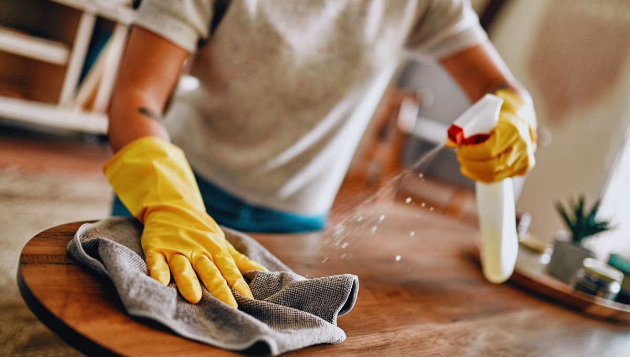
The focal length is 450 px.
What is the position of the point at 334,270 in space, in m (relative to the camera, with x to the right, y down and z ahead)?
(0.03, 0.15, 0.74)

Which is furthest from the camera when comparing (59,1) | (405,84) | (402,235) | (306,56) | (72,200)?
(405,84)

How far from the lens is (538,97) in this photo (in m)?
3.23

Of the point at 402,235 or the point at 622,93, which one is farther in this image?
the point at 622,93

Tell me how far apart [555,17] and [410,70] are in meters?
1.29

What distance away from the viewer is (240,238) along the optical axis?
69 centimetres

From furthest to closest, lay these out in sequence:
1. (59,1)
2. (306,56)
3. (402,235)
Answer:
(59,1) → (402,235) → (306,56)

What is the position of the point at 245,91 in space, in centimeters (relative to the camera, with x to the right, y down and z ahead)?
(-15, -19, 97)

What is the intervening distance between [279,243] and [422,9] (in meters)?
0.64

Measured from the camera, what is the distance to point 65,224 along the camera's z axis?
1.99 feet

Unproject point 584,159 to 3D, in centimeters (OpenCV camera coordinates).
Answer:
(177, -13, 296)

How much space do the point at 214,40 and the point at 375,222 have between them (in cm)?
56

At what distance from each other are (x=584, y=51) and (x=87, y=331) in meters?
3.43

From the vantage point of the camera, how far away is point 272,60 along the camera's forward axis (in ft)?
3.08

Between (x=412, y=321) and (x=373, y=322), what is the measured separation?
0.09 m

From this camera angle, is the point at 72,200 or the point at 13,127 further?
the point at 13,127

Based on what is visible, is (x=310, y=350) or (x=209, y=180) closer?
(x=310, y=350)

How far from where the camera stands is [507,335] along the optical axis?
76 centimetres

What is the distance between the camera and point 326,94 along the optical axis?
1010 millimetres

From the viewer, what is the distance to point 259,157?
1003 millimetres

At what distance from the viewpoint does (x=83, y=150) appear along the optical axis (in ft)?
9.18

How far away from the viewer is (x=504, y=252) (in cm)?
85

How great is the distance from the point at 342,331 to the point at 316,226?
1.95 feet
